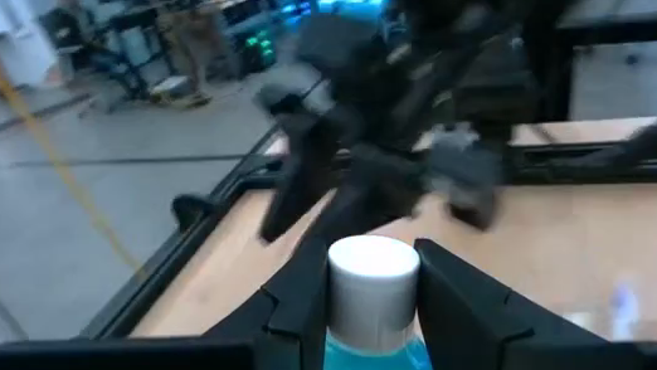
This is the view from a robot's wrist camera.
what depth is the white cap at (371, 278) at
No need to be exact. 9 centimeters
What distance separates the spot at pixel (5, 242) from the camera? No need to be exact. 245 centimeters
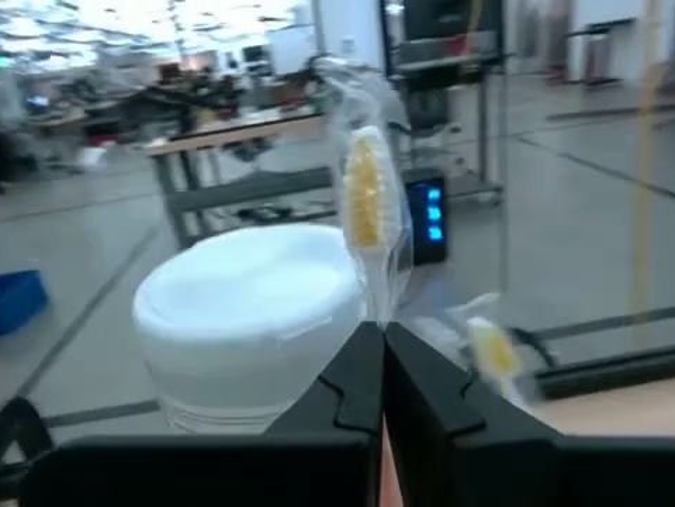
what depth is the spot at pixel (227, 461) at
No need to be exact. 4 centimeters
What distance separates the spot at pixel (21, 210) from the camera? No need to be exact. 476 centimeters
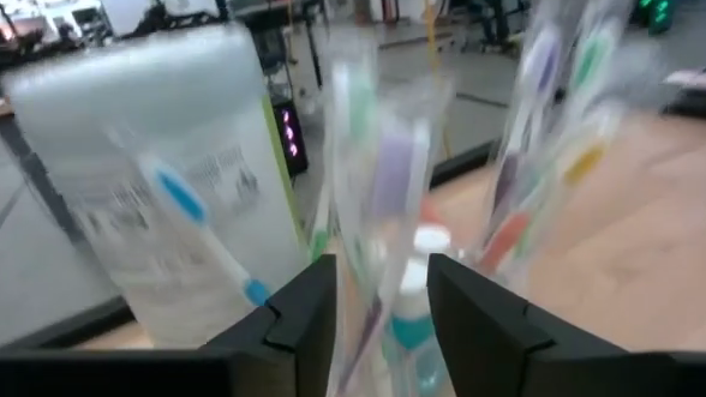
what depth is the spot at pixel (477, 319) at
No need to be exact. 7 centimeters
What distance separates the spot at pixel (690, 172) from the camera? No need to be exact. 40 centimeters
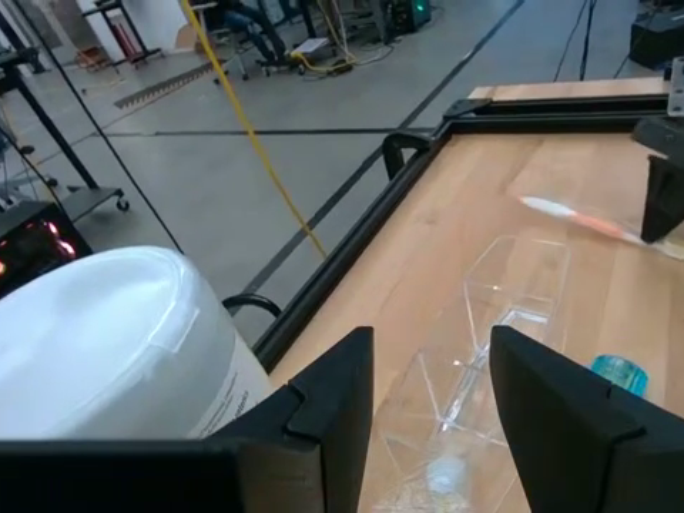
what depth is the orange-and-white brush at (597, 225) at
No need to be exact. 43 centimeters
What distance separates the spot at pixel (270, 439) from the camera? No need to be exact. 6 centimeters
